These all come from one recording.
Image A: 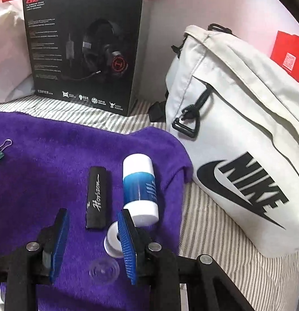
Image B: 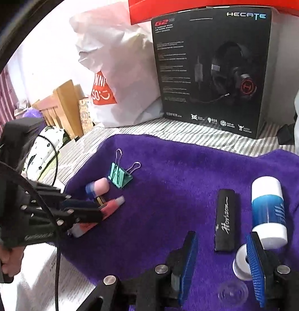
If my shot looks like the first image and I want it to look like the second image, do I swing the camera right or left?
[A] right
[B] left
B
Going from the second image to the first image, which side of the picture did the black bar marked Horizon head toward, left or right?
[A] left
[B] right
A
